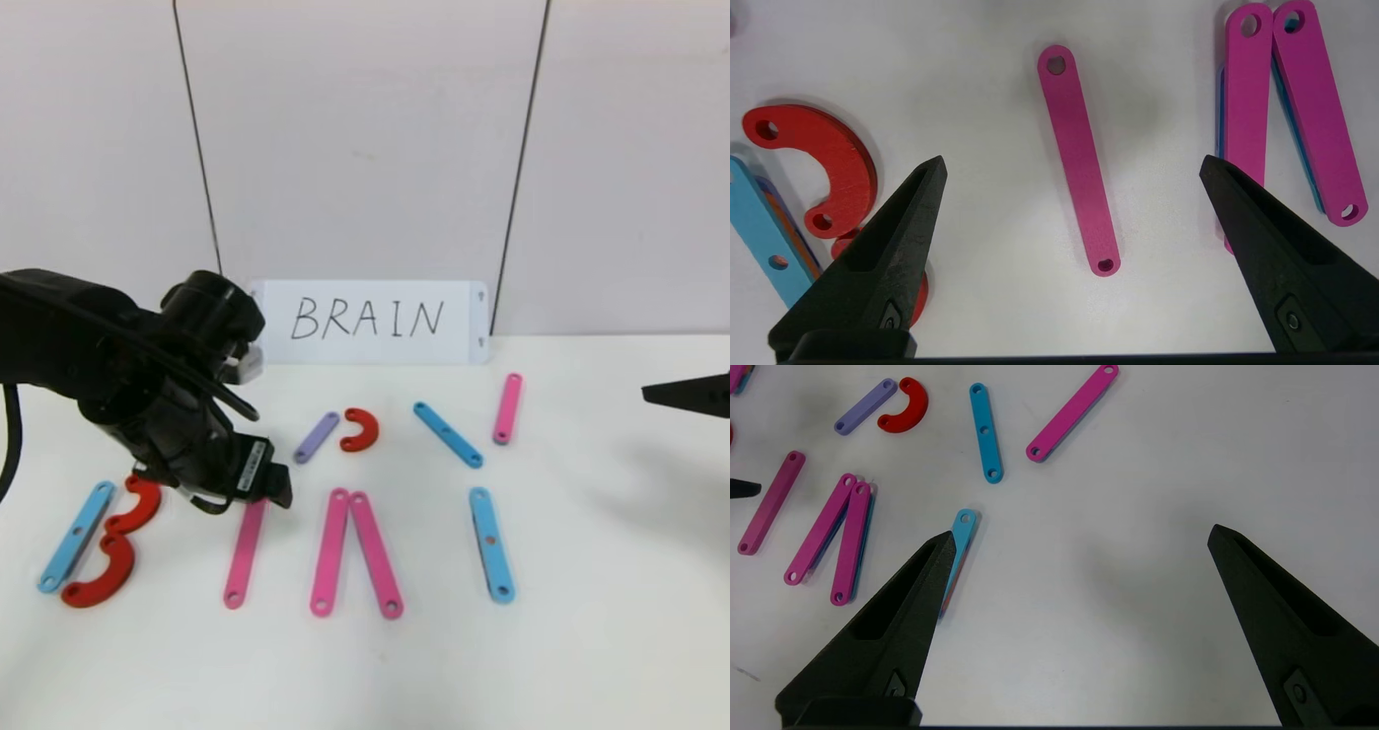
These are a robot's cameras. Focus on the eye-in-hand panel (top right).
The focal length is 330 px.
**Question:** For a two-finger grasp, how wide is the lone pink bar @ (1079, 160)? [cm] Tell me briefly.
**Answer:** For the lone pink bar @ (1079, 160), the width is 2 cm.

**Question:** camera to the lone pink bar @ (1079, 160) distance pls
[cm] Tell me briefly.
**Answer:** The lone pink bar @ (1079, 160) has a depth from the camera of 17 cm.

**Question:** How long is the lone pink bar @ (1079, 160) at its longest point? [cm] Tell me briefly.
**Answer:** The estimate for the length of the lone pink bar @ (1079, 160) is 13 cm.

